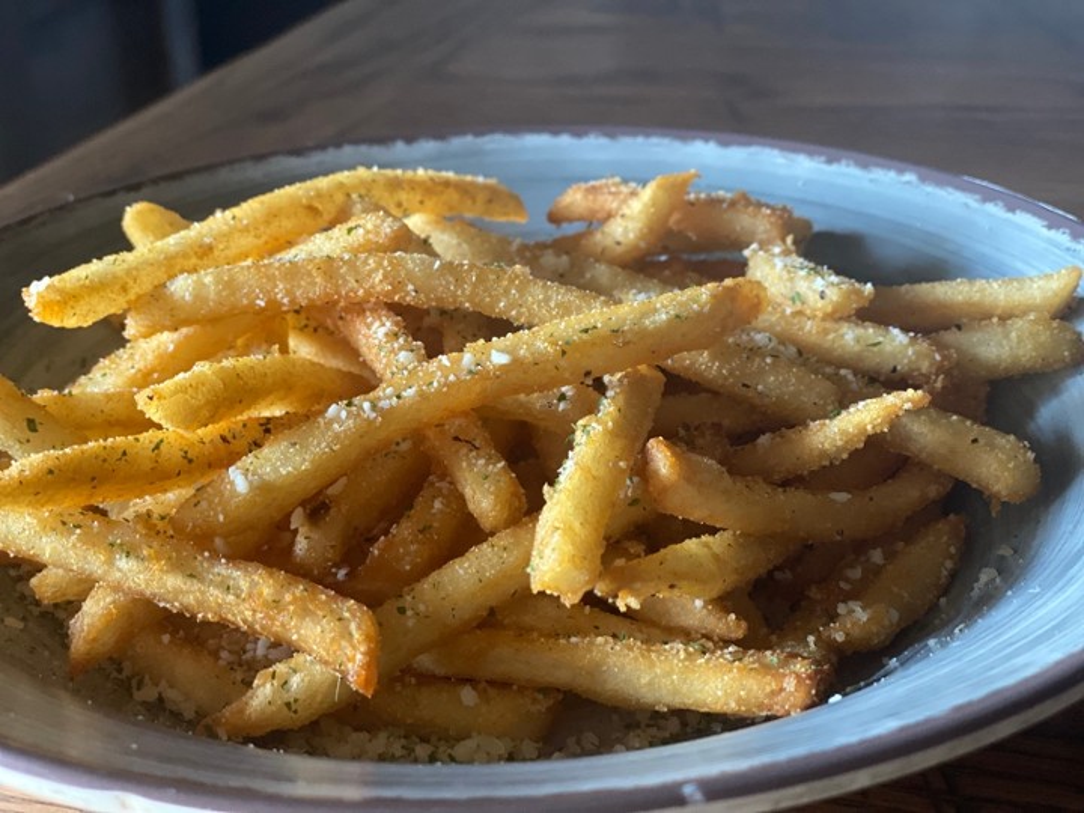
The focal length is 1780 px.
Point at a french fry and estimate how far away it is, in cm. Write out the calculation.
Location: (462, 393)
Edges: (173, 520), (752, 285)
Apparent size = √((752 - 173)² + (520 - 285)²) = 625 px
Real size ≈ 10.5 cm
Depth = focal length × real size / apparent size = 1780 × 10.5 / 625 = 29.9 cm
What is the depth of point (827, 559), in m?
0.333
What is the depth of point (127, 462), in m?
0.295
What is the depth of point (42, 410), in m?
0.311
